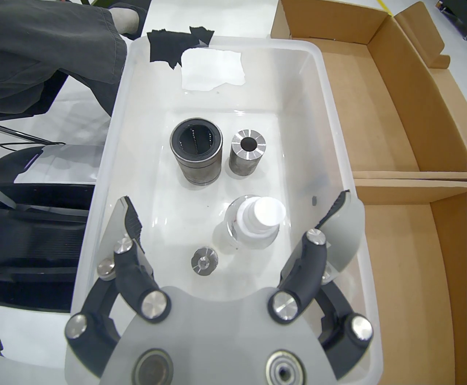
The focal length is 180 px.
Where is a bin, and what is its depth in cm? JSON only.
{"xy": [328, 105], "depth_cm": 15.4}
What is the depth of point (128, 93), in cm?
15.6
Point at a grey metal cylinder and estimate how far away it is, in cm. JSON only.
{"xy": [248, 151], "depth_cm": 20.3}
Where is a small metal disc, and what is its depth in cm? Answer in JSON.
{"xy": [203, 262], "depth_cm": 15.5}
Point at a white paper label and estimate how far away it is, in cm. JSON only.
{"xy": [211, 69], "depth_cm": 20.1}
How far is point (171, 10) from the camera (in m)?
0.340
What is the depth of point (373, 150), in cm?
25.2
